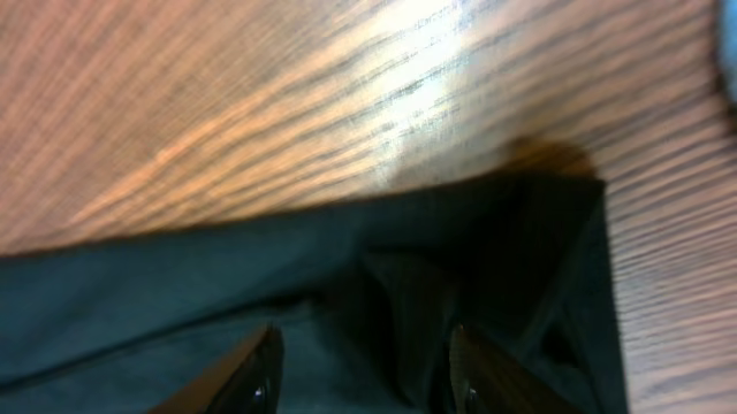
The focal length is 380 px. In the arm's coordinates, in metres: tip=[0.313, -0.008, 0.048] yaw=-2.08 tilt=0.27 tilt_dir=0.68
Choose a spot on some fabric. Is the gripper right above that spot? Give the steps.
Fabric: pixel (477, 253)
Going straight down, the gripper lands at: (401, 252)
Error right in the image ~ 0.028 m
Error up in the image ~ 0.003 m
Image right, in the arm's axes = (cos(yaw), sin(yaw)) = (cos(-2.08), sin(-2.08)) = (-0.487, -0.873)
Image up, in the arm's axes = (-sin(yaw), cos(yaw)) = (0.873, -0.487)
Move = error right * image right + error up * image up = 0.028 * (-0.487, -0.873) + 0.003 * (0.873, -0.487) = (-0.011, -0.026) m
Target = tip + move = (0.313, -0.008) + (-0.011, -0.026) = (0.302, -0.034) m
Distance to move = sqrt((-0.011)**2 + (-0.026)**2) = 0.028 m
Lined up (within 0.02 m)? 0.028 >= 0.02, so no
